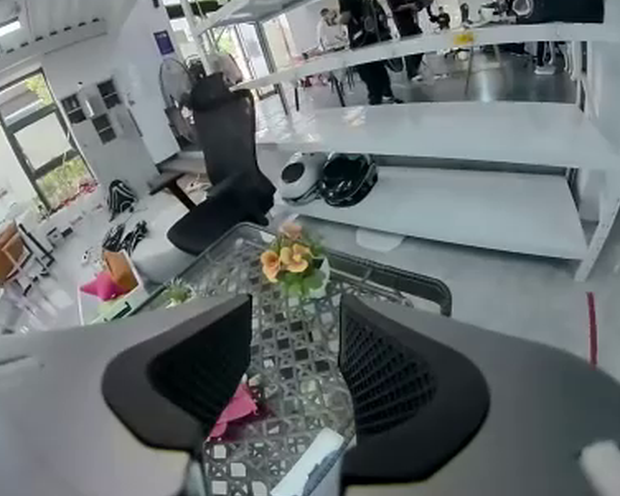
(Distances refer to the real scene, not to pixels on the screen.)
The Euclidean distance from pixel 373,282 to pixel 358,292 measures 3.6 centimeters.
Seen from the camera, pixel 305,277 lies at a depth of 44.0 centimeters.
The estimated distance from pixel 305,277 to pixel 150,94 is 447.1 centimeters.
